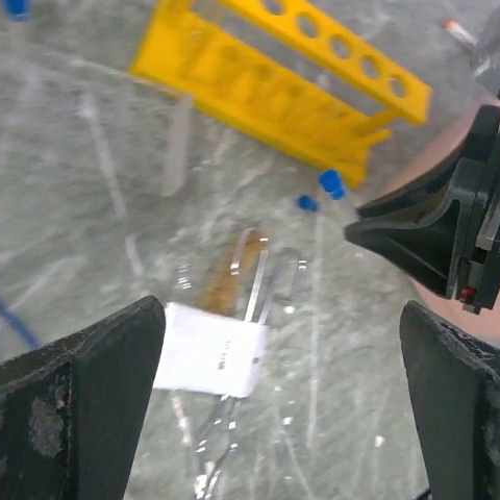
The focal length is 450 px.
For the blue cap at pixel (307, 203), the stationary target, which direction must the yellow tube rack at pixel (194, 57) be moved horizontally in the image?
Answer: Right
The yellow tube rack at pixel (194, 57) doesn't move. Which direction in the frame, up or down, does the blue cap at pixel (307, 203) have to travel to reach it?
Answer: Up
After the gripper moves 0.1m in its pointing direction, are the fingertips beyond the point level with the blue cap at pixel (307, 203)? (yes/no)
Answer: No
